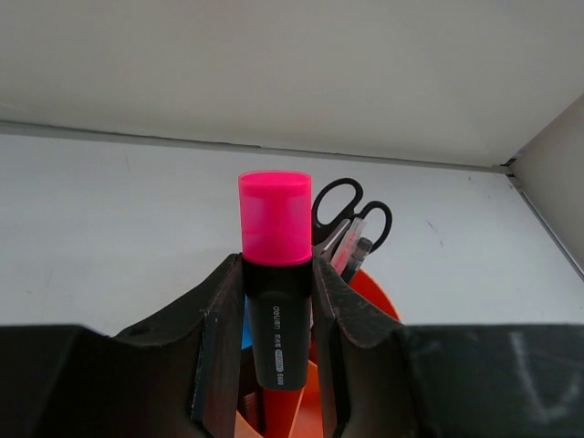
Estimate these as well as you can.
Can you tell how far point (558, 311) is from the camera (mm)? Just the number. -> 499
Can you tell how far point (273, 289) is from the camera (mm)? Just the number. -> 128
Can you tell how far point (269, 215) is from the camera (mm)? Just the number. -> 123
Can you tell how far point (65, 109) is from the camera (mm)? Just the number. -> 382
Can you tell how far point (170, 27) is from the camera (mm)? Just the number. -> 338
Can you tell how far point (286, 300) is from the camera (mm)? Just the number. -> 126
